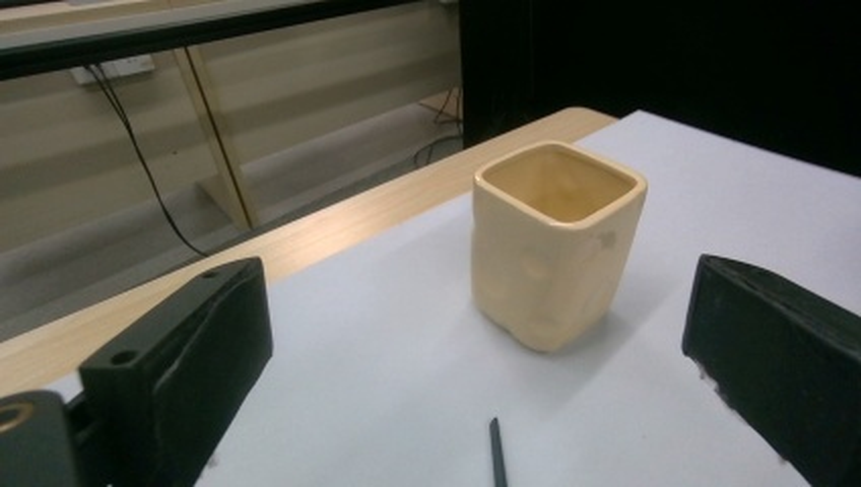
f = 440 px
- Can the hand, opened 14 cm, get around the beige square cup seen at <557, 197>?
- yes
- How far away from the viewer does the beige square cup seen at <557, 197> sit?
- ~31.8 cm
